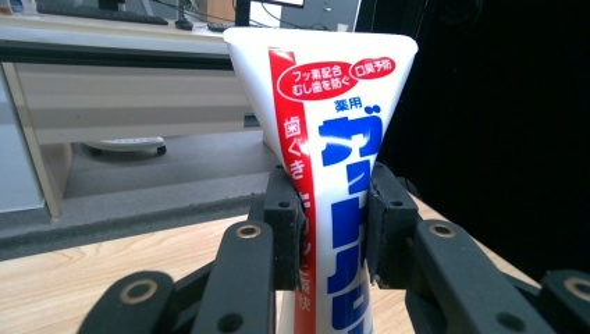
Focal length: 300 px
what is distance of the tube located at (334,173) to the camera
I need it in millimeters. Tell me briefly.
The camera sees the tube located at (334,173) at a depth of 83mm.
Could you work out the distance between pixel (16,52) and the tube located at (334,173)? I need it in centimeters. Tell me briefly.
Straight-line distance, pixel (16,52) to the tube located at (334,173): 103.2cm.
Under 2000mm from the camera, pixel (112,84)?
Yes.
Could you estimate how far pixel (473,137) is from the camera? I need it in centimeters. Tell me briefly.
Pixel (473,137) has a depth from the camera of 109.8cm.
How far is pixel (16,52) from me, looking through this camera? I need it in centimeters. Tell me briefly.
Pixel (16,52) lies at roughly 76.3cm from the camera.
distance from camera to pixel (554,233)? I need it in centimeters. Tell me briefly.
Looking through the camera, pixel (554,233) is about 88.8cm away.
